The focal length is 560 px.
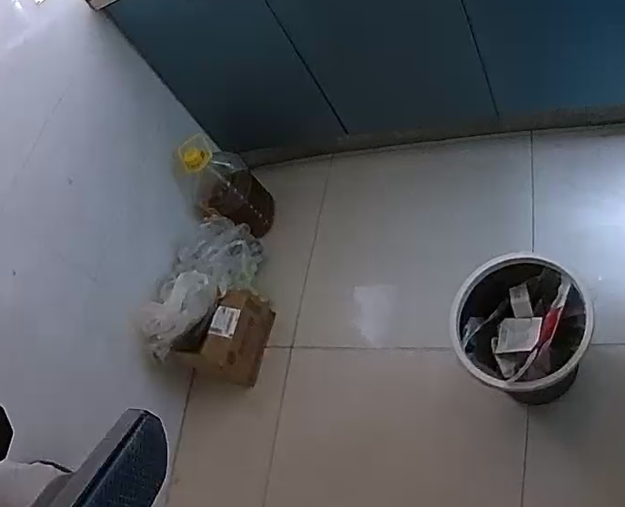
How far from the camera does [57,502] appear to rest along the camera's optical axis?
86 mm

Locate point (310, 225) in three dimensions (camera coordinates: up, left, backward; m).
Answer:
(0.075, 0.005, -1.516)

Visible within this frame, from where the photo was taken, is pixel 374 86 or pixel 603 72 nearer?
pixel 603 72

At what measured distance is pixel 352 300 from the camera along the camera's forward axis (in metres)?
1.34

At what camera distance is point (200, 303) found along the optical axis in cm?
125.1

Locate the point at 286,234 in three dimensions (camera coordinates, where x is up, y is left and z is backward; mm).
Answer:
(51, 73, -1538)

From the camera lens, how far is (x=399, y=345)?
1229 millimetres

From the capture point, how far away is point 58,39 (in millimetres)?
1113

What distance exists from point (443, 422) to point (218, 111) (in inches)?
39.02

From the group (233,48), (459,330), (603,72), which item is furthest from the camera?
(233,48)

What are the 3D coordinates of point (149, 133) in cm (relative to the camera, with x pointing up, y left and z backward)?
(30.6, 42.5, -137.5)

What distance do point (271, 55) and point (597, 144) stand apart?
825mm

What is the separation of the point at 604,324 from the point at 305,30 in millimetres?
909

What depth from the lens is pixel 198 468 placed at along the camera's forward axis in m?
1.31

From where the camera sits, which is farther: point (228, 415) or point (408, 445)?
point (228, 415)

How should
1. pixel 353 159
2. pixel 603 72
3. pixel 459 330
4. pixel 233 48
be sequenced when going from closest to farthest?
pixel 459 330 < pixel 603 72 < pixel 233 48 < pixel 353 159

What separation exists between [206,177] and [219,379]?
519mm

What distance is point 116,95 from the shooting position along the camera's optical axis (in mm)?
1275

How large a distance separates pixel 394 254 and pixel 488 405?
44.3 cm

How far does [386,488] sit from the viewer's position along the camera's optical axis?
42.66 inches

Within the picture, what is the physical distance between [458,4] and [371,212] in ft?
1.94

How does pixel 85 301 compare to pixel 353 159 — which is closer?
pixel 85 301

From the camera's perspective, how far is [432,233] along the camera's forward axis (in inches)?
52.31
